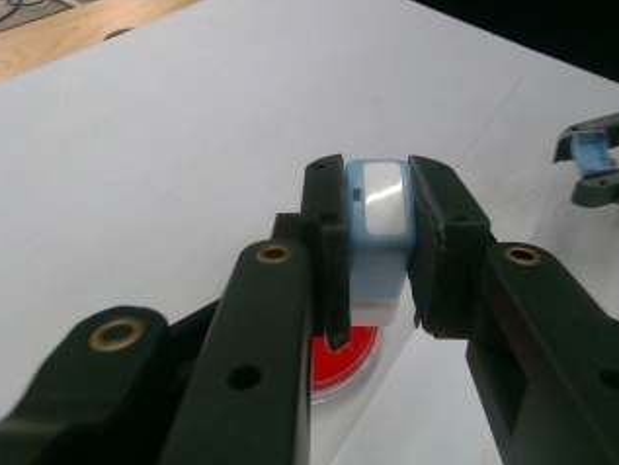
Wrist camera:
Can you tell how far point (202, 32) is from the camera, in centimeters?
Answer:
38 centimeters
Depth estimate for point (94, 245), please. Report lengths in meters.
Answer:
0.24 meters
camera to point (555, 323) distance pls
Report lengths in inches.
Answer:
2 inches
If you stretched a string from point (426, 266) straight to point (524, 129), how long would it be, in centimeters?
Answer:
31 centimeters
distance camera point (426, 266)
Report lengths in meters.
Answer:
0.09 meters
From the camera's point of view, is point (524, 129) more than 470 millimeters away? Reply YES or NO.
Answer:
NO
